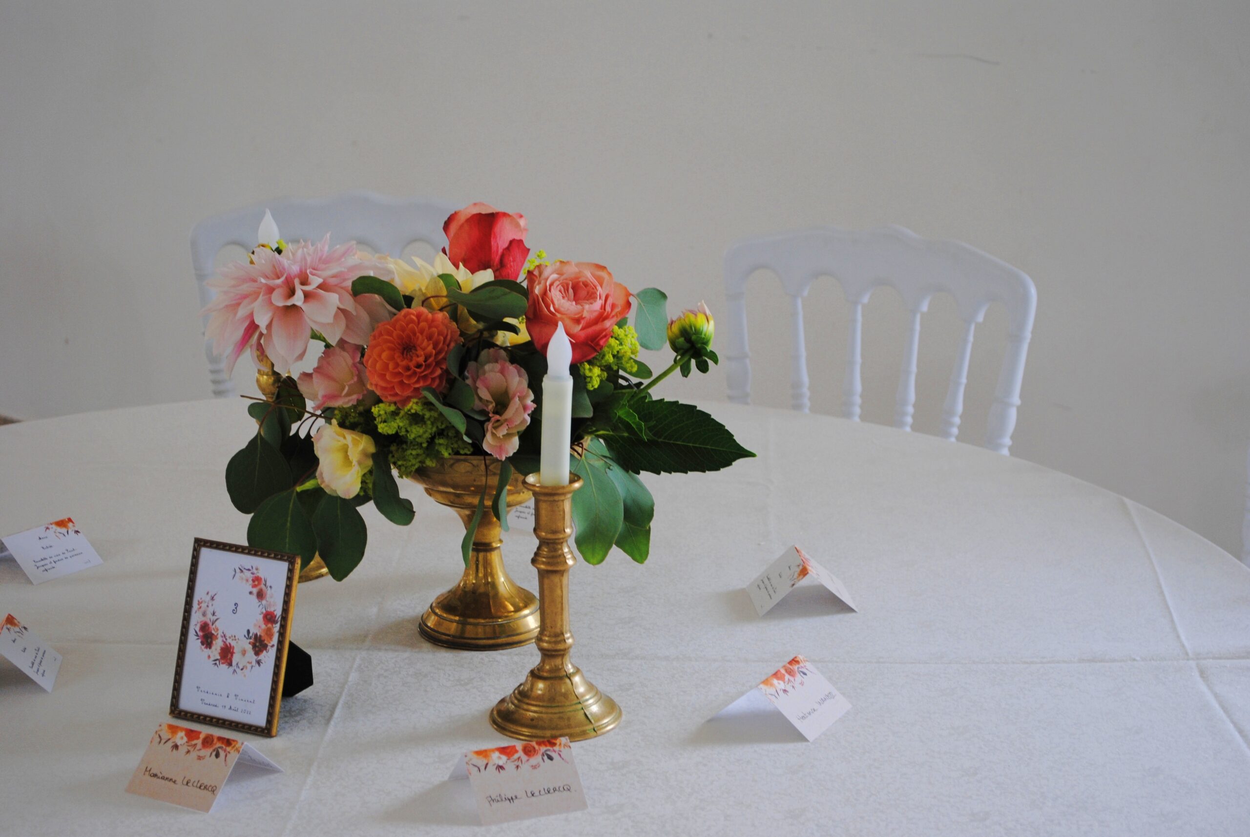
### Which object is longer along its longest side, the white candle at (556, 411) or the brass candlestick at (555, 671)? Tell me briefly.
The brass candlestick is the bigger object.

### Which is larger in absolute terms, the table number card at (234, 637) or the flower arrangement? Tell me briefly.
It'd be the flower arrangement.

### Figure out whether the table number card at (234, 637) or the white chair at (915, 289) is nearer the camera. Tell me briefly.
The table number card, it seems.

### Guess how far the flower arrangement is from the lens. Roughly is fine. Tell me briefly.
Looks like 4 feet.

